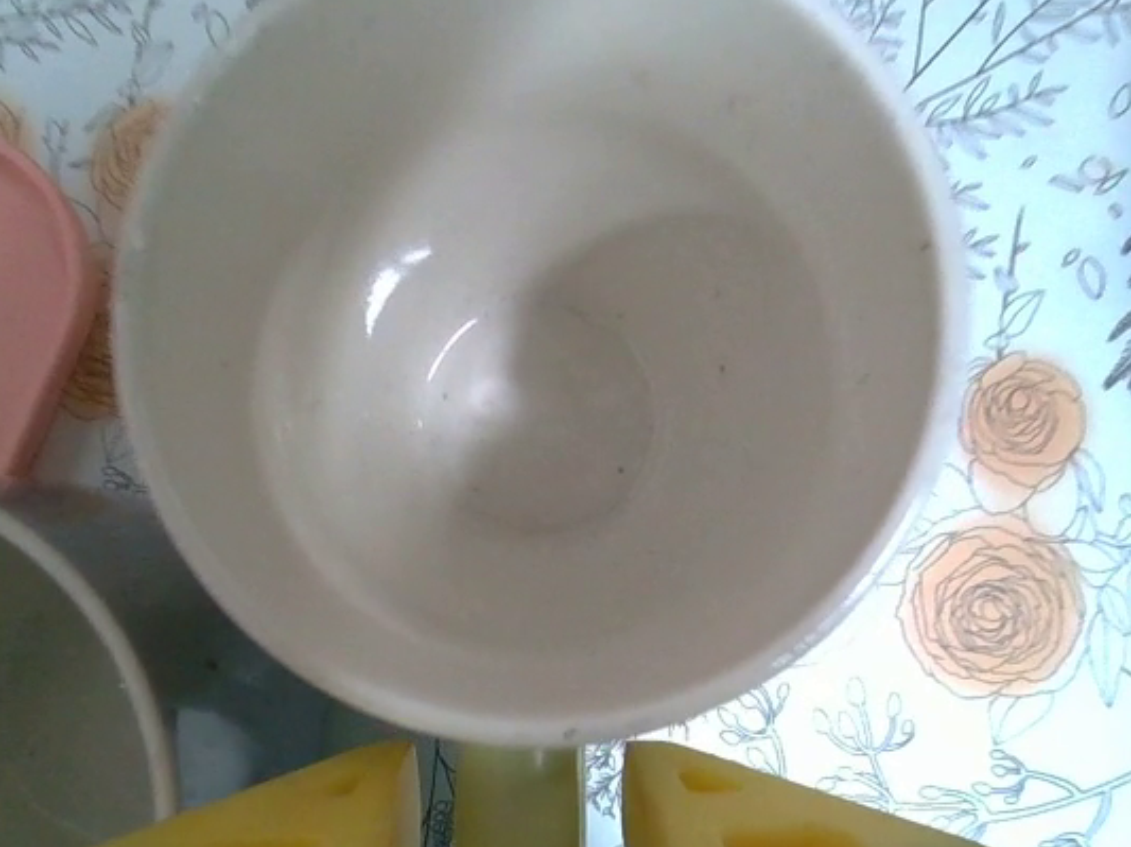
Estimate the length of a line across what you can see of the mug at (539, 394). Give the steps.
Actual size ≈ 8.2 cm
Edges: (174, 111), (833, 622)
Apparent size = √((833 − 174)² + (622 − 111)²) = 834 px
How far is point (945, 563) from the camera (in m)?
0.174
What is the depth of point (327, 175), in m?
0.103
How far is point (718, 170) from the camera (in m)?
0.106
